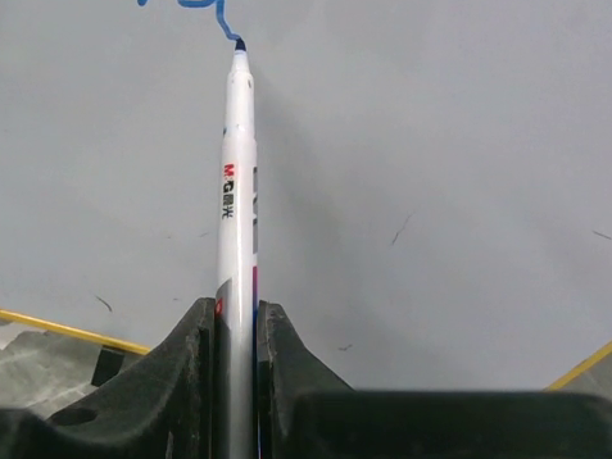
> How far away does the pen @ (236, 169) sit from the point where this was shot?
Around 0.147 meters.
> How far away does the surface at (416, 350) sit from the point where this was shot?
Around 0.320 meters.
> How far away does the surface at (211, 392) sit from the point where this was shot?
Around 0.122 meters.
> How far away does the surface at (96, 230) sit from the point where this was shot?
Around 0.238 meters.
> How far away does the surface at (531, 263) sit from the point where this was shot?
Around 0.278 meters.
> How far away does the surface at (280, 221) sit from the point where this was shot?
Around 0.247 meters.
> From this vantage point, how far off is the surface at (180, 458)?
Around 0.089 meters.
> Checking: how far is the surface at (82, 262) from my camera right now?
Around 0.250 meters.
